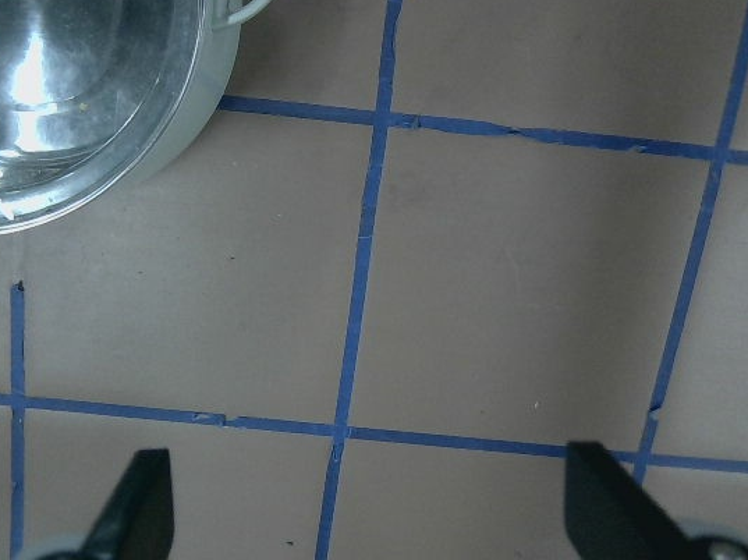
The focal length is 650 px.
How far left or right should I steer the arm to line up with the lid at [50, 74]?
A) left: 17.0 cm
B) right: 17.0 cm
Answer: A) left: 17.0 cm
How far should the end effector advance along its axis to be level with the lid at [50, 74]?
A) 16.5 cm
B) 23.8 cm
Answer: B) 23.8 cm
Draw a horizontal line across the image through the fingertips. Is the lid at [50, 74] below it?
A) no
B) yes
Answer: A) no
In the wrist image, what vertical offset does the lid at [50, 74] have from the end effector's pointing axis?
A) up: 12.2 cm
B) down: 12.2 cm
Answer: A) up: 12.2 cm
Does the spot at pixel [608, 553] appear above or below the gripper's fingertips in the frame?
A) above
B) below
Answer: B) below
